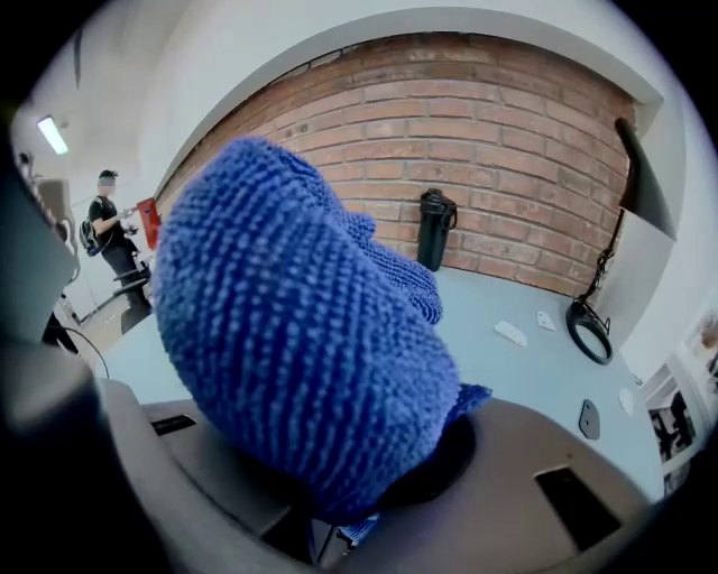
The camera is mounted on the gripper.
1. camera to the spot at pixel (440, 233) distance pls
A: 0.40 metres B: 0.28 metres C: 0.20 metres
A
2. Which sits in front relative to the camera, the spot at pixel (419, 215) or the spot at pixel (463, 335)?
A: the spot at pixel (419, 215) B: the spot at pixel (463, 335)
B
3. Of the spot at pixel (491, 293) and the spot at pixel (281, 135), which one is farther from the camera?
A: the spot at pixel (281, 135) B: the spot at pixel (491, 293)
A
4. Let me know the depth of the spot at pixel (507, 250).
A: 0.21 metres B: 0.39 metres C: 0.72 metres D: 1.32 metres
B
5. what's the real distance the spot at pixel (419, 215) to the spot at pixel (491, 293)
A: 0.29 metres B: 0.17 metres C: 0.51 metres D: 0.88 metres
A
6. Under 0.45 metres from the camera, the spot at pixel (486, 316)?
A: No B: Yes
B
